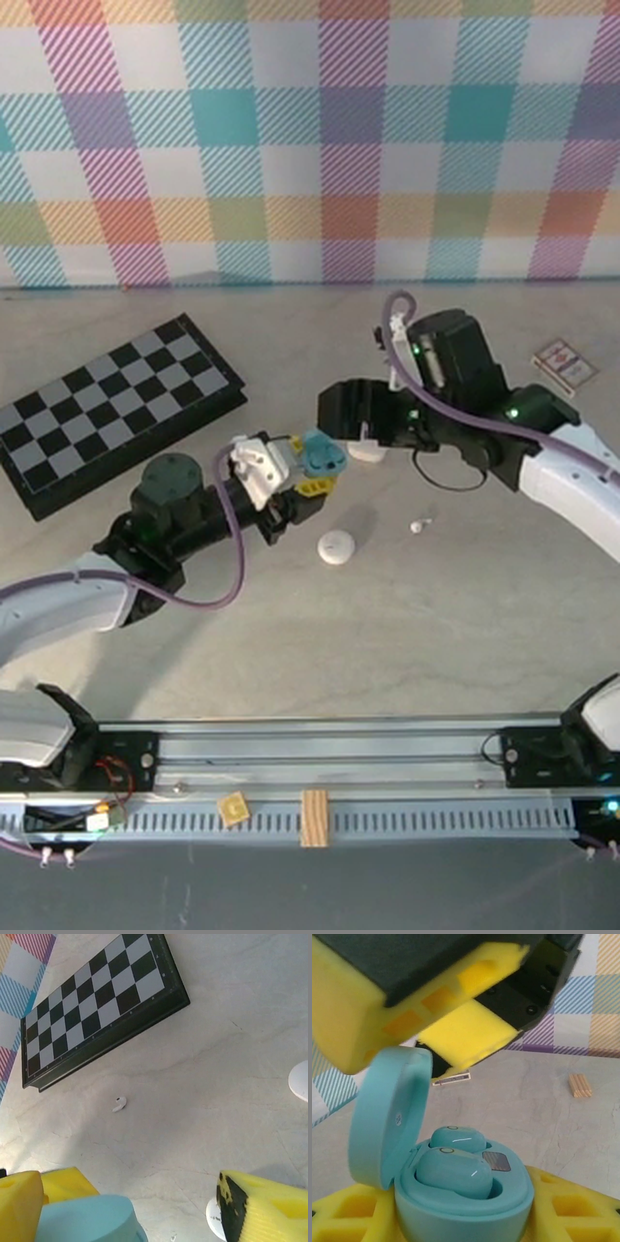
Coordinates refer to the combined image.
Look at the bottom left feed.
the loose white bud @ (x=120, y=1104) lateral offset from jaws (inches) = 0.4 to the left
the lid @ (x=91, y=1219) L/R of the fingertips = left
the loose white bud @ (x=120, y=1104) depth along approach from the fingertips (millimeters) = 278
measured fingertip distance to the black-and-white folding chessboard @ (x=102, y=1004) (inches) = 14.9
